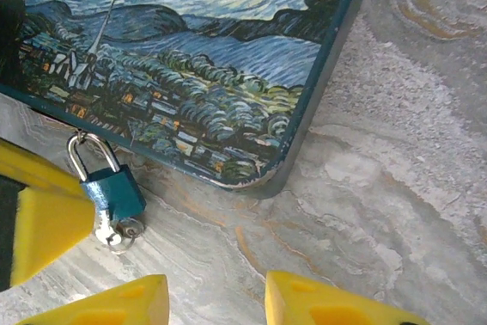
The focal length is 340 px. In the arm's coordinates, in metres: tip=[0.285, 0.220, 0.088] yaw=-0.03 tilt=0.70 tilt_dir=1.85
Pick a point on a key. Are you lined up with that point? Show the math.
Key: at (120, 232)
Spot straight below the gripper: (254, 266)
Error right in the picture: about -0.070 m
Error up in the picture: about 0.018 m
Picture right, in the arm's axes = (cos(yaw), sin(yaw)) = (cos(-0.03), sin(-0.03)) = (1.000, -0.030)
Picture up, in the arm's axes = (-sin(yaw), cos(yaw)) = (0.030, 1.000)
Move = error right * picture right + error up * picture up = -0.070 * (1.000, -0.030) + 0.018 * (0.030, 1.000) = (-0.069, 0.020) m
Goal = tip + move = (0.285, 0.220) + (-0.069, 0.020) = (0.216, 0.240) m
Distance to move = sqrt((-0.069)^2 + 0.020^2) = 0.072 m
Lined up (within 0.02 m)? 0.072 >= 0.02, so no
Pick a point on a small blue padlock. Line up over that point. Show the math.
Small blue padlock: at (113, 194)
Spot straight below the gripper: (254, 266)
Error right in the picture: about -0.064 m
Error up in the picture: about 0.035 m
Picture right, in the arm's axes = (cos(yaw), sin(yaw)) = (cos(-0.03), sin(-0.03)) = (1.000, -0.030)
Picture up, in the arm's axes = (-sin(yaw), cos(yaw)) = (0.030, 1.000)
Move = error right * picture right + error up * picture up = -0.064 * (1.000, -0.030) + 0.035 * (0.030, 1.000) = (-0.063, 0.037) m
Goal = tip + move = (0.285, 0.220) + (-0.063, 0.037) = (0.222, 0.257) m
Distance to move = sqrt((-0.063)^2 + 0.037^2) = 0.073 m
Lined up before the move (within 0.02 m)? 0.073 >= 0.02, so no
